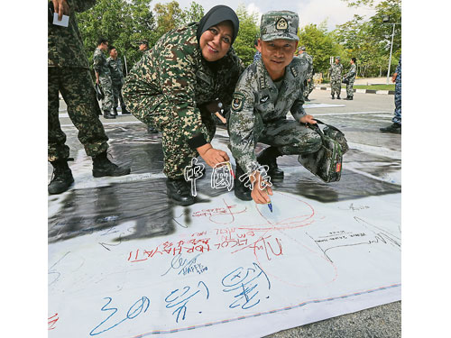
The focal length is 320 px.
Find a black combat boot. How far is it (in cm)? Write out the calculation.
Pixel: (106, 167)
Opposite edges: (92, 163), (129, 173)
Apparent span = sqrt((129 - 92)**2 + (173 - 163)**2) = 38 px
Real span ~ 25.9 cm
Depth = focal length * real span / apparent span = 320 * 25.9 / 38 = 218.1 cm
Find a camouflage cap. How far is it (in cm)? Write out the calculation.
Pixel: (279, 25)
Opposite edges: (260, 28), (299, 23)
Apparent span = sqrt((299 - 260)**2 + (28 - 23)**2) = 39 px
Real span ~ 18.6 cm
Depth = focal length * real span / apparent span = 320 * 18.6 / 39 = 152.6 cm
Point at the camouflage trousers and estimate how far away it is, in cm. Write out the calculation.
Pixel: (76, 111)
Opposite edges: (68, 68), (87, 155)
Apparent span = sqrt((87 - 68)**2 + (155 - 68)**2) = 89 px
Real span ~ 55.1 cm
Depth = focal length * real span / apparent span = 320 * 55.1 / 89 = 198.1 cm
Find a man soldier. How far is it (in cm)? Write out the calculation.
Pixel: (270, 108)
Opposite edges: (257, 202), (284, 11)
Apparent span = sqrt((284 - 257)**2 + (202 - 11)**2) = 193 px
Real span ~ 103.6 cm
Depth = focal length * real span / apparent span = 320 * 103.6 / 193 = 171.8 cm
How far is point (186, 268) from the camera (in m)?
1.306
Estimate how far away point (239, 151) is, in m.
1.671
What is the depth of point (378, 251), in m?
1.396
